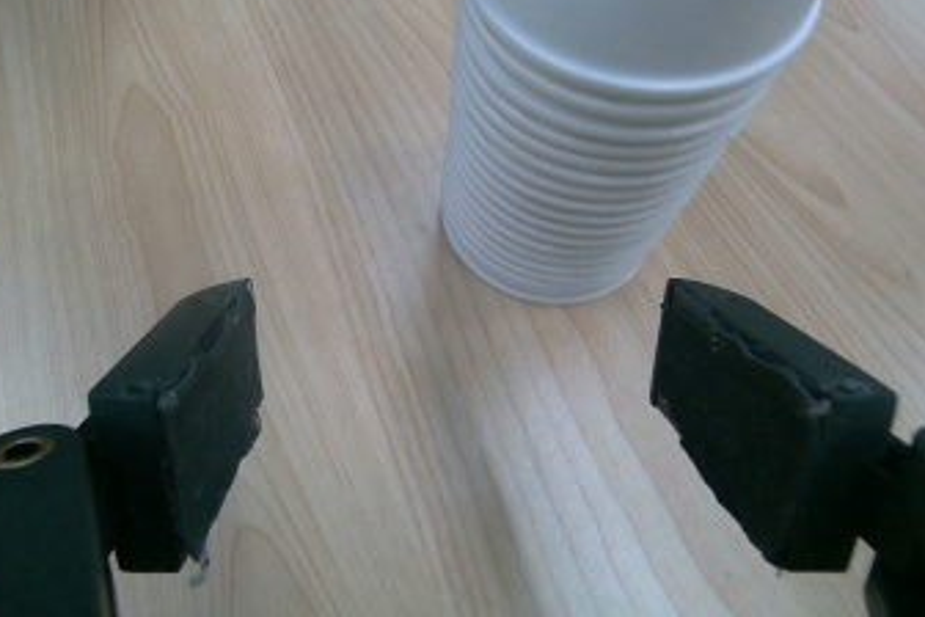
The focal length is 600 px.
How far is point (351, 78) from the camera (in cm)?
23.6
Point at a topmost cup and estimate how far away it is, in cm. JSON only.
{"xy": [664, 23], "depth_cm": 9.9}
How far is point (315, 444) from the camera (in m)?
0.175
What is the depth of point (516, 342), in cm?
18.8
